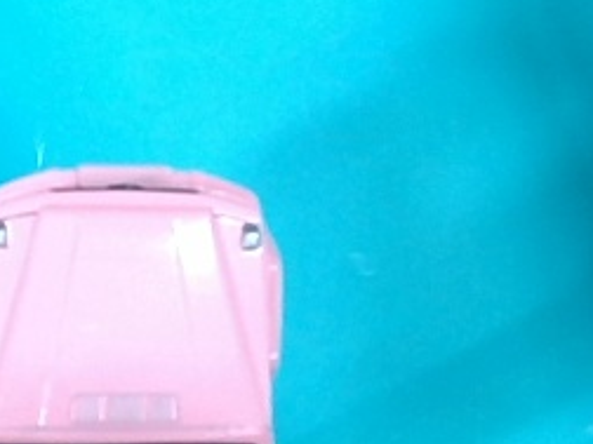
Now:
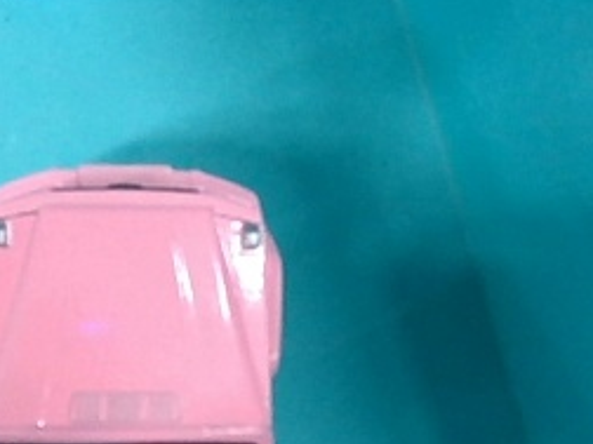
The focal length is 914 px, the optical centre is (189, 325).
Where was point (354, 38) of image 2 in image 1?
[585, 125]
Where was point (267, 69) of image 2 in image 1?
[528, 148]
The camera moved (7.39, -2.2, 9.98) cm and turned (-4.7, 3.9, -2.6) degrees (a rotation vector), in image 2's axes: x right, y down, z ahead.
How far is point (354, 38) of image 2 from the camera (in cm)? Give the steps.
In image 1: (585, 125)
Lens distortion: small
Corrected for the turn = (585, 125) rotated by (4.7, -3.9, 2.6) degrees = (531, 68)
Disparity in x = 531 − 354 = 177 px
Pixels from centre = 531 − 189 = 342 px
Depth = (focal length × move right − pixels from centre × move ahead) / disparity = (914 × 7.39 − 342 × 9.98) / 177 = (6754.46 − 3413.16) / 177 = 3341.3 / 177 = 18.9 cm
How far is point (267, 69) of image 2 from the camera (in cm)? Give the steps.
In image 1: (528, 148)
Lens distortion: small
Corrected for the turn = (528, 148) rotated by (4.7, -3.9, 2.6) degrees = (474, 88)
Disparity in x = 474 − 267 = 207 px
Pixels from centre = 474 − 189 = 285 px
Depth = (focal length × move right − pixels from centre × move ahead) / disparity = (914 × 7.39 − 285 × 9.98) / 207 = (6754.46 − 2844.3) / 207 = 3910.16 / 207 = 18.9 cm
